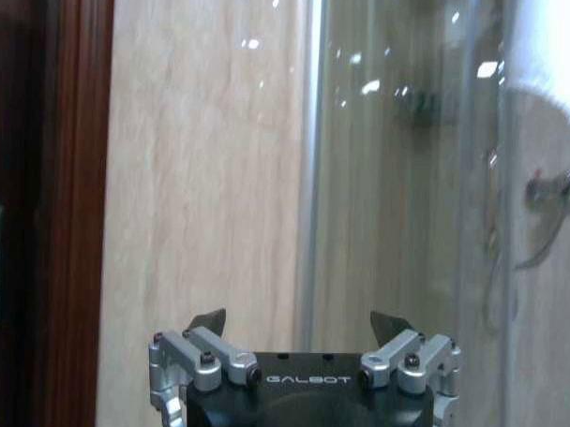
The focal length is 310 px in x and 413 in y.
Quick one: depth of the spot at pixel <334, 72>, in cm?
The spot at pixel <334, 72> is at a depth of 87.2 cm.
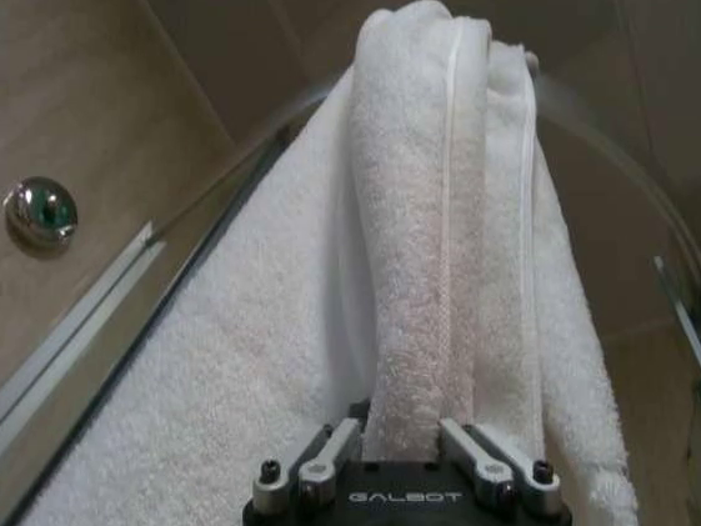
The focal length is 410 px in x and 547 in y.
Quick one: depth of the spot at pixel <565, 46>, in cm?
The spot at pixel <565, 46> is at a depth of 77.4 cm.
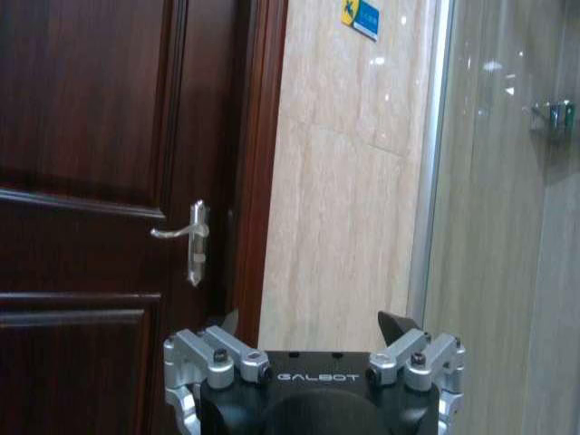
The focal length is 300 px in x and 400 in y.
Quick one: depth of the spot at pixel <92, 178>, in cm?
The spot at pixel <92, 178> is at a depth of 56.6 cm.
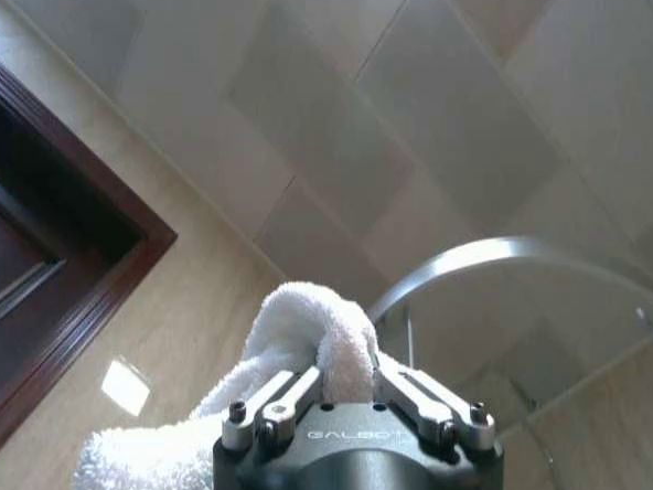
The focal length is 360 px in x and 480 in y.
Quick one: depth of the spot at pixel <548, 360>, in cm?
The spot at pixel <548, 360> is at a depth of 125.3 cm.
